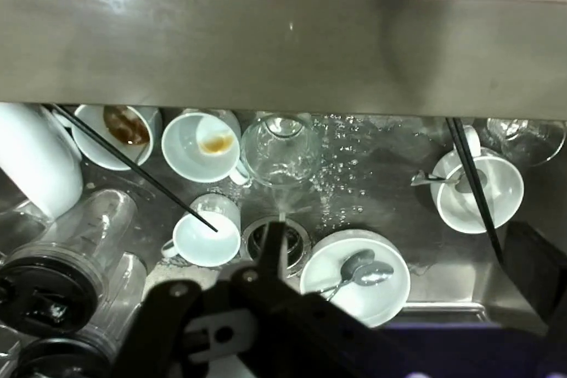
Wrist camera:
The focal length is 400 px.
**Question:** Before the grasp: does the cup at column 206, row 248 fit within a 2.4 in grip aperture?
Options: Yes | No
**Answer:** No

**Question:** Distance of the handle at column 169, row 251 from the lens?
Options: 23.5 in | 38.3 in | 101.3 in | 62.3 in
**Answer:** 23.5 in

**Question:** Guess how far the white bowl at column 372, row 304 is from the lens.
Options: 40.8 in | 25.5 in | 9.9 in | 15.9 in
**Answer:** 25.5 in

